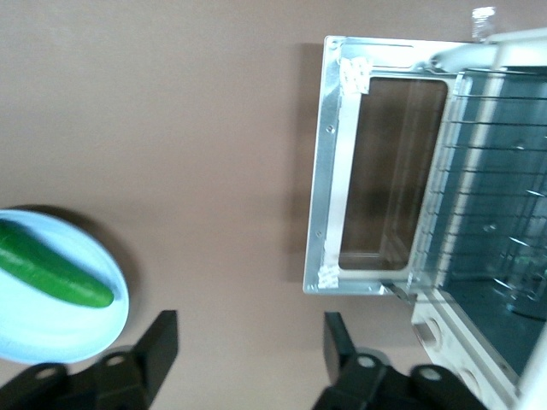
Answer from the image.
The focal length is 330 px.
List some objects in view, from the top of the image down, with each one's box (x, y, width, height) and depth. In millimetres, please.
white toaster oven: [303, 29, 244, 380]; 375 mm
light blue plate: [0, 210, 129, 154]; 429 mm
green cucumber: [0, 220, 114, 88]; 359 mm

